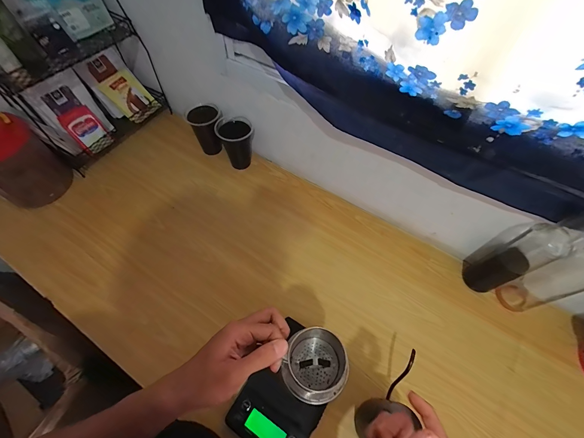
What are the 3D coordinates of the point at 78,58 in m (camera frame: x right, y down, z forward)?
(-0.462, -0.348, 0.600)

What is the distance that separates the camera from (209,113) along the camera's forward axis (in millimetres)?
678

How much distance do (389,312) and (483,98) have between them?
0.399m

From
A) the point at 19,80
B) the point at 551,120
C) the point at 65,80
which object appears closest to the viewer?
the point at 551,120

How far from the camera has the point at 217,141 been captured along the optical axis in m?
0.740

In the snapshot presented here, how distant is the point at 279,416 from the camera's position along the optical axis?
0.450 metres

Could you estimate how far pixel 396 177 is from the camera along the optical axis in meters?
0.588

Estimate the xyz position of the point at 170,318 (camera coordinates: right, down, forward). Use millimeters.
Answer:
(-244, 201, 558)

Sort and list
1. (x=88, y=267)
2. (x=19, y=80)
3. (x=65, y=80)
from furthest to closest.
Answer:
(x=88, y=267) → (x=65, y=80) → (x=19, y=80)

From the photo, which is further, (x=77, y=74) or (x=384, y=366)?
(x=77, y=74)

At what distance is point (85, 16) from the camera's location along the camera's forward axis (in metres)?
0.627

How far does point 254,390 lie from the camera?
0.465 metres

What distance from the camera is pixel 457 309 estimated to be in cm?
56.6

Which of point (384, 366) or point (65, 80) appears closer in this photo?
point (384, 366)

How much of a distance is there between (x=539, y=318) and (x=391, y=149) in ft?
1.499

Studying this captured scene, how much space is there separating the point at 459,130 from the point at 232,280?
0.490 m

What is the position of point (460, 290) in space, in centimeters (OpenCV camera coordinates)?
(35.7, 15.1, 58.6)

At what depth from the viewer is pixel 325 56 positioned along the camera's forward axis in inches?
17.14

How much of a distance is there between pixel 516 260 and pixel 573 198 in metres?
0.137

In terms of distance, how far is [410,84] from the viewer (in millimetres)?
413

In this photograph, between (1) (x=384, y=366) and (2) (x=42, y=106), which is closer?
(1) (x=384, y=366)

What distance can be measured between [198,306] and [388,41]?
56.1 centimetres

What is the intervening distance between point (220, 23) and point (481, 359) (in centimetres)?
79.5
